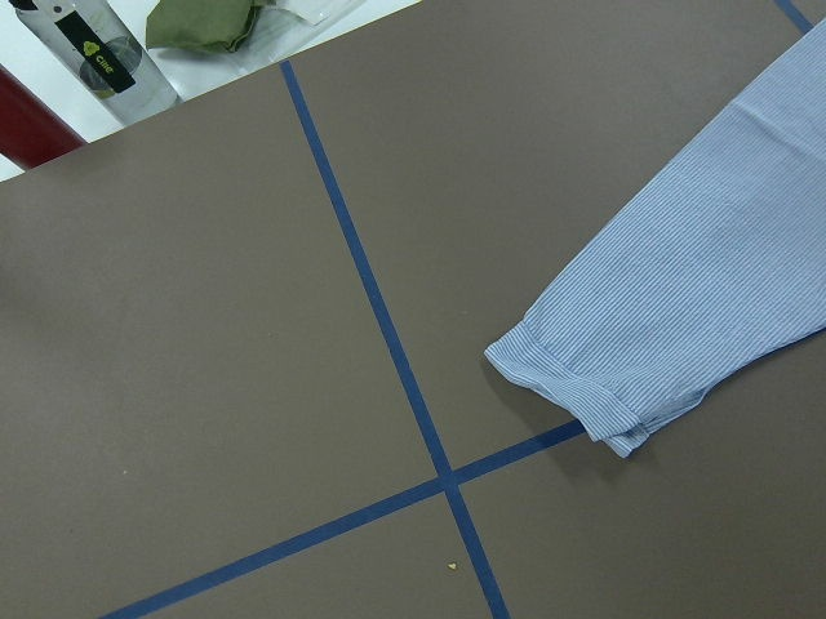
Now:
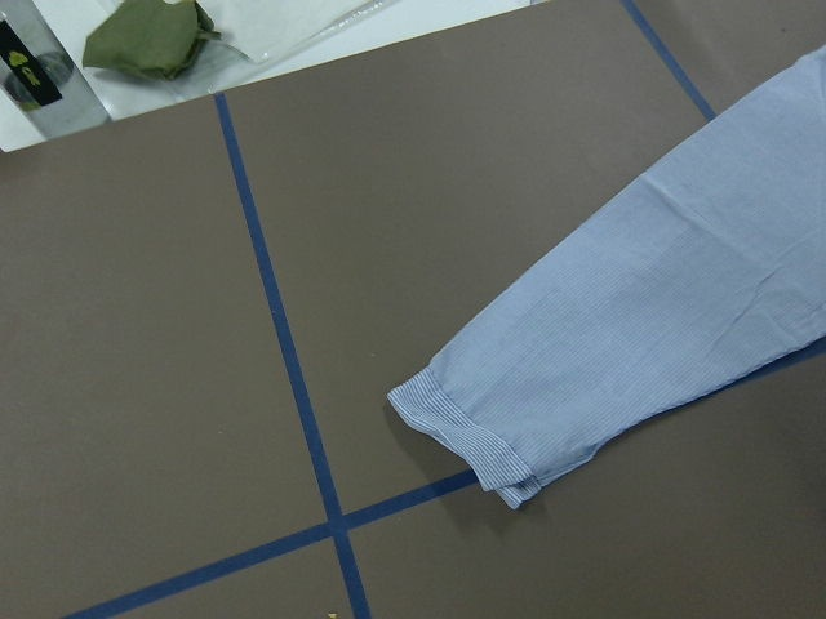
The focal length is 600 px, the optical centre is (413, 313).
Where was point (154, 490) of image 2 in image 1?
[270, 456]
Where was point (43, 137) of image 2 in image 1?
[121, 124]
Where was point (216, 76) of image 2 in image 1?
[275, 43]
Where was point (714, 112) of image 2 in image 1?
[810, 23]
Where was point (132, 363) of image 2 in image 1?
[235, 337]
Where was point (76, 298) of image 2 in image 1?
[175, 279]
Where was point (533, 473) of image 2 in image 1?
[641, 421]
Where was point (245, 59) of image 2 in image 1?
[301, 22]
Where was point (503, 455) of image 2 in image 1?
[609, 405]
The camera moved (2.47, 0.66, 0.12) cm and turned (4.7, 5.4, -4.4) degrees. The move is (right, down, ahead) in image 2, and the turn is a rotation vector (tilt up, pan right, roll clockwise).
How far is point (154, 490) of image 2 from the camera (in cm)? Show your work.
Match in image 1: (270, 456)
Lens distortion: small
Without the rotation = (270, 456) rotated by (-4.7, -5.4, 4.4) degrees = (191, 500)
Parallax in x = 191 - 154 = 37 px
Pixels from centre = 191 - 413 = -222 px
Depth = (focal length · move right - pixels from centre · move ahead) / parallax = (600 · 2.47 - (-222) · 0.12) / 37 = (1482 - (-26.64)) / 37 = 1508.64 / 37 = 40.8 cm
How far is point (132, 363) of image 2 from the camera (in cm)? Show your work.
Match in image 1: (235, 337)
Lens distortion: small
Without the rotation = (235, 337) rotated by (-4.7, -5.4, 4.4) degrees = (167, 372)
Parallax in x = 167 - 132 = 35 px
Pixels from centre = 167 - 413 = -246 px
Depth = (focal length · move right - pixels from centre · move ahead) / parallax = (600 · 2.47 - (-246) · 0.12) / 35 = (1482 - (-29.52)) / 35 = 1511.52 / 35 = 43.2 cm
